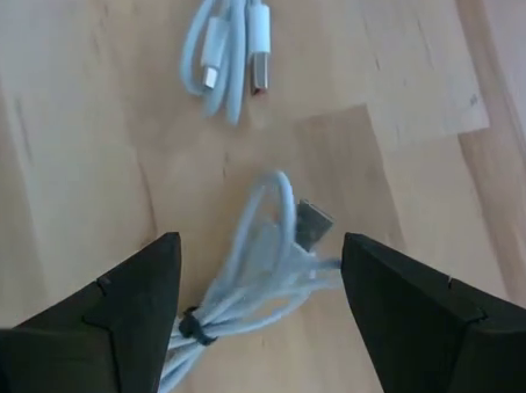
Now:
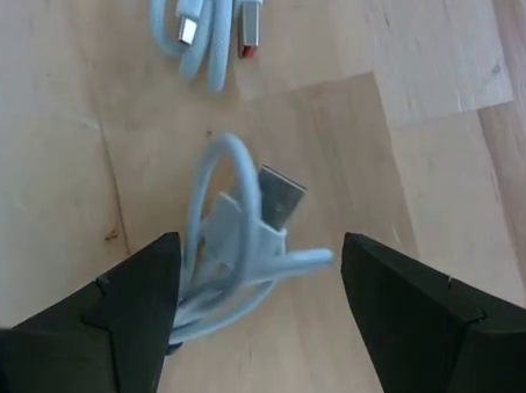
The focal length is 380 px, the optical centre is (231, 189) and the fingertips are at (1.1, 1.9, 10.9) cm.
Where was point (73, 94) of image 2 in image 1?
[116, 129]
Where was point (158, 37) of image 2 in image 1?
[186, 82]
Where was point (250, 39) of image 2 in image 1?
[260, 83]
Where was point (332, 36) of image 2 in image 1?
[330, 75]
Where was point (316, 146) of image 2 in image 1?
[317, 167]
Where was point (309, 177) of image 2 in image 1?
[312, 193]
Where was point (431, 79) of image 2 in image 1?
[416, 109]
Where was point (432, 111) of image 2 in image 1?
[418, 136]
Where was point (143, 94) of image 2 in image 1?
[172, 127]
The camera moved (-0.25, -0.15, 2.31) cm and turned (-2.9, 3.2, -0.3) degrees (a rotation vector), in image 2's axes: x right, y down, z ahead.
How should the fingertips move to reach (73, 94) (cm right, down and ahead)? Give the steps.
Same point in image 1: (116, 129)
Lens distortion: small
Without the rotation = (116, 129) rotated by (2.9, -3.2, 0.3) degrees = (92, 107)
Parallax in x = 92 - 73 = 19 px
Pixels from centre = 92 - 231 = -139 px
Depth = (focal length * move right - pixels from centre * move ahead) / parallax = (380 * (-0.25) - (-139) * 2.31) / 19 = (-95 - (-321.09)) / 19 = 226.09 / 19 = 11.9 cm
Right of the camera = (x - centre x) * depth / focal length = (73 - 231) * 11.9 / 380 = -4.9 cm
Down from the camera = (y - centre y) * depth / focal length = (94 - 189) * 11.9 / 380 = -3.0 cm
From the fingertips = (right, down, depth) - fingertips = (-4.9, -3.0, 11.9) - (1.1, 1.9, 10.9) = (-6.0, -4.9, 1.0) cm
Between the fingers? no
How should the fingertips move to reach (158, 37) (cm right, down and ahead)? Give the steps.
Same point in image 1: (186, 82)
Lens distortion: small
Without the rotation = (186, 82) rotated by (2.9, -3.2, 0.3) degrees = (164, 60)
Parallax in y = 60 - 37 = 23 px
Pixels from centre = 60 - 189 = -129 px
Depth = (focal length * move down - pixels from centre * move ahead) / parallax = (380 * (-0.15) - (-129) * 2.31) / 23 = (-57 - (-297.99)) / 23 = 240.99 / 23 = 10.5 cm
Right of the camera = (x - centre x) * depth / focal length = (158 - 231) * 10.5 / 380 = -2.0 cm
Down from the camera = (y - centre y) * depth / focal length = (37 - 189) * 10.5 / 380 = -4.2 cm
From the fingertips = (right, down, depth) - fingertips = (-2.0, -4.2, 10.5) - (1.1, 1.9, 10.9) = (-3.1, -6.1, -0.4) cm
Between the fingers? no
